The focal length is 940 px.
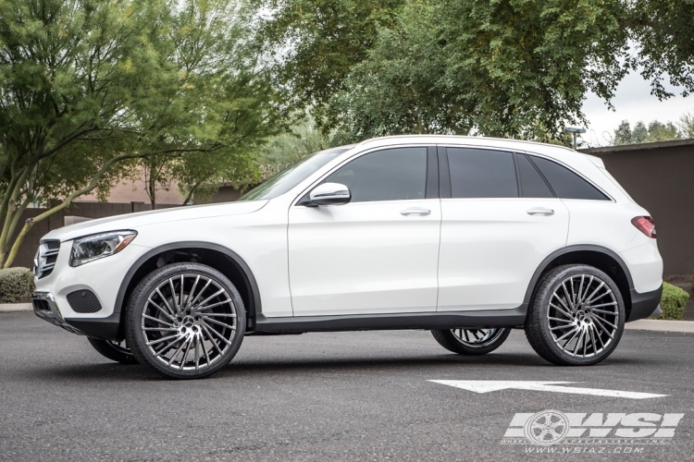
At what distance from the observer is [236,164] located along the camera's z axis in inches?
1168

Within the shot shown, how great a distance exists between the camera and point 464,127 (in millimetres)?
27078

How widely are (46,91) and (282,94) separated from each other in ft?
37.9

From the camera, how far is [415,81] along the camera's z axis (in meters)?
25.6

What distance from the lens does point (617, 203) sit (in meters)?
8.48

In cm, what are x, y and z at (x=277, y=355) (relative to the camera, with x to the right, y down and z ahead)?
(-70, 125, 945)

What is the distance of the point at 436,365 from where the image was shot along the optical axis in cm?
822

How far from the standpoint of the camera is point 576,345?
8.05 m

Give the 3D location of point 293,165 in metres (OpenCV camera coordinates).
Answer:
(-0.47, -0.57, 8.31)

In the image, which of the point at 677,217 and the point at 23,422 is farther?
the point at 677,217

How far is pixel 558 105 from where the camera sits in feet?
70.5

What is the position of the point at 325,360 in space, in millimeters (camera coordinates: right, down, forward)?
(-203, 1216, 8820)

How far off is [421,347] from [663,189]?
1269 cm

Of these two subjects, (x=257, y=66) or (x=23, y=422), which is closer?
(x=23, y=422)

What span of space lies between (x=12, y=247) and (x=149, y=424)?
2233 centimetres

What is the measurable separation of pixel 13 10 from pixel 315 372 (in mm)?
16034

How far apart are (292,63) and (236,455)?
28922 millimetres

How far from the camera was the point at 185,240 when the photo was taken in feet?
23.3

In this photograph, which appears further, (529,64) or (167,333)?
(529,64)

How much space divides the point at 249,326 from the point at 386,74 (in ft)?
62.7

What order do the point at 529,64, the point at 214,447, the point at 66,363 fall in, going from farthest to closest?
the point at 529,64
the point at 66,363
the point at 214,447

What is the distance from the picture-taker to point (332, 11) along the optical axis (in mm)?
30844

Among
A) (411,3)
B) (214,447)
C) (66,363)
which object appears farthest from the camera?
(411,3)
